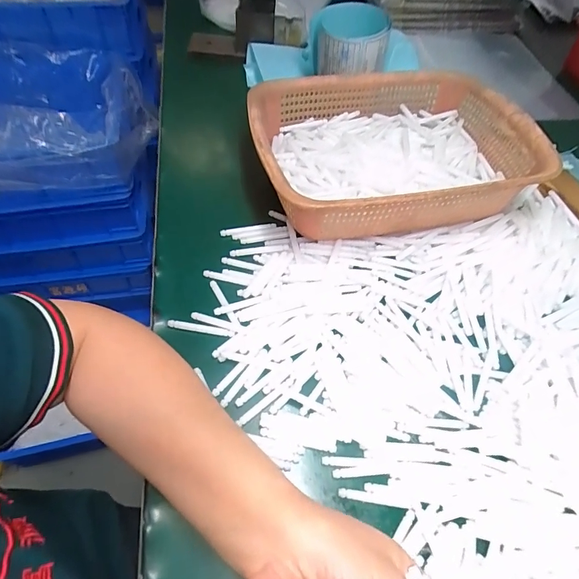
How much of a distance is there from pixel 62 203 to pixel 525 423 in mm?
769

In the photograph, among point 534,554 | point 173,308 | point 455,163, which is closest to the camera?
point 534,554

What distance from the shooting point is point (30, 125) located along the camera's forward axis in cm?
62.9

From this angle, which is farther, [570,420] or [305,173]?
[305,173]

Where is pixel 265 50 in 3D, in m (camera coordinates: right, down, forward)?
(-0.033, -0.336, 0.548)

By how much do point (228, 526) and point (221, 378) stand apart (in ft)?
0.398

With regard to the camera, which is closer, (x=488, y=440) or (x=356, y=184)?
(x=488, y=440)

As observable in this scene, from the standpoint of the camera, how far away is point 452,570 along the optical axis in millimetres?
261

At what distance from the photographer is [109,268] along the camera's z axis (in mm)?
861

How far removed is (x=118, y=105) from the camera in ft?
2.277

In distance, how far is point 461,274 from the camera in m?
0.392

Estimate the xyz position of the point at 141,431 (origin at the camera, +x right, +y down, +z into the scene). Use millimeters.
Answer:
(-96, 93, 254)

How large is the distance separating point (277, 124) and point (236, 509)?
40.3 centimetres

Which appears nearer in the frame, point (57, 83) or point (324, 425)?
point (324, 425)

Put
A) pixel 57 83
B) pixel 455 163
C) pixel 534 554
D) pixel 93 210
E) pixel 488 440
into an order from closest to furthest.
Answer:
1. pixel 534 554
2. pixel 488 440
3. pixel 455 163
4. pixel 93 210
5. pixel 57 83

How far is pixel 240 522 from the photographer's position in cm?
21.6

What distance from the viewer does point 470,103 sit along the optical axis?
1.527 feet

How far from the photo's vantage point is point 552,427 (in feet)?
1.009

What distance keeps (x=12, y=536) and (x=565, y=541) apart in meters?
0.337

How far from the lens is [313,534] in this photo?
204mm

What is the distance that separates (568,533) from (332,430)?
173 millimetres

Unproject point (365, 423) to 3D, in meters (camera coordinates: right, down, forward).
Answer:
(0.060, 0.106, 0.307)

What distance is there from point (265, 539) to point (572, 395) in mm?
272
